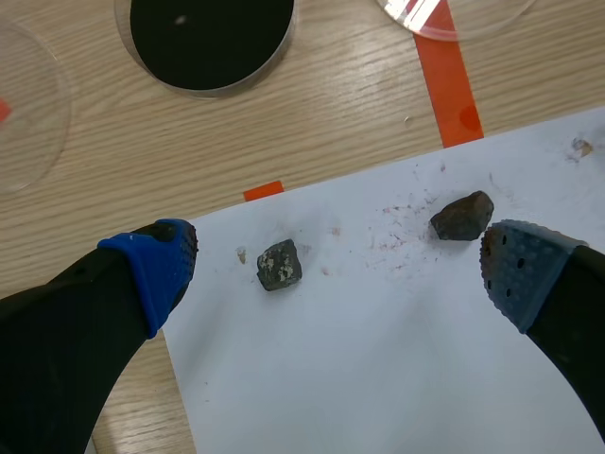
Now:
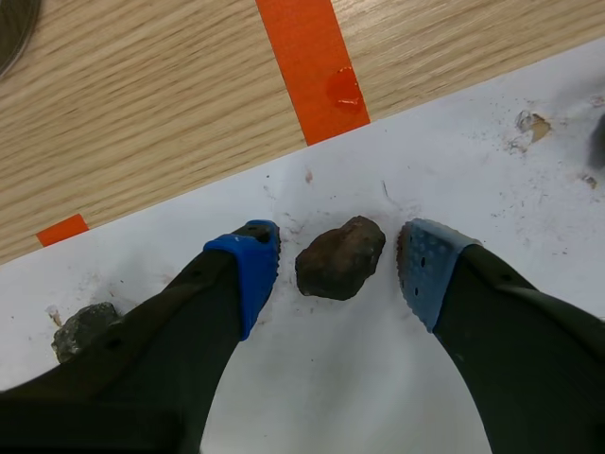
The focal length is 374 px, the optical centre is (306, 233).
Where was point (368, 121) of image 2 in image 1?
[482, 136]
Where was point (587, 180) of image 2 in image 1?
out of view
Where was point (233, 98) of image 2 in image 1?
[399, 115]
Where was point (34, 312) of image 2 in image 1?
[226, 250]
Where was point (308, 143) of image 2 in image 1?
[444, 146]
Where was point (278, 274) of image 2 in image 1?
[416, 231]
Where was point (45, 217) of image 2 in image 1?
[254, 180]
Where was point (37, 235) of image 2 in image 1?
[244, 193]
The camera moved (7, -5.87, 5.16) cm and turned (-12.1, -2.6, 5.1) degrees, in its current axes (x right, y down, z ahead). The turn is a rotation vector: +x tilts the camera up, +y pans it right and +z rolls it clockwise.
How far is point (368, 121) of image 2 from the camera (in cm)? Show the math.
In image 1: (482, 136)
Lens distortion: small
With the camera's turn undone = (482, 136) rotated by (12.1, 2.6, -5.1) degrees = (506, 23)
Disparity in x = 506 - 368 = 138 px
Pixels from centre = 506 - 306 = 200 px
Depth = (focal length × move right - pixels from centre × move ahead) / disparity = (374 × 7 - 200 × 5.16) / 138 = (2618 - 1032) / 138 = 1586 / 138 = 11.5 cm
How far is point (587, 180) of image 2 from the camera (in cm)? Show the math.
In image 1: out of view, so can't triangulate
Depth by eye ≈ 10.9 cm
